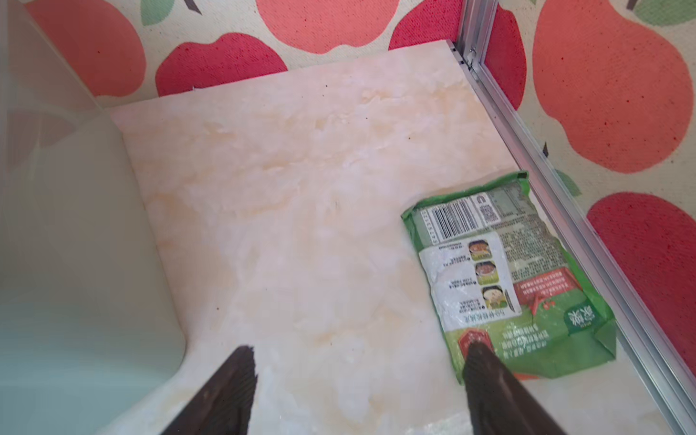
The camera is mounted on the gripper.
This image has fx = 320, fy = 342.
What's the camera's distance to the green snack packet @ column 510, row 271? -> 25.6 centimetres.
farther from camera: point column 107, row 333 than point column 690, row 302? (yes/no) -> no
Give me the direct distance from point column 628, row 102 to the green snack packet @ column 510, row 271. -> I get 16.5 centimetres.
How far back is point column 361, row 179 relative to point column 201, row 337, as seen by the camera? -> Around 5.5 centimetres, I think.
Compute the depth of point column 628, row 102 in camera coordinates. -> Its depth is about 24.8 centimetres.
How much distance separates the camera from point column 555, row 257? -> Point column 555, row 257 sits about 25.5 centimetres away.
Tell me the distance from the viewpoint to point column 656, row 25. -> Approximately 21.1 centimetres.
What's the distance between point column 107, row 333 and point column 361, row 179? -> About 22.6 centimetres, straight-line.
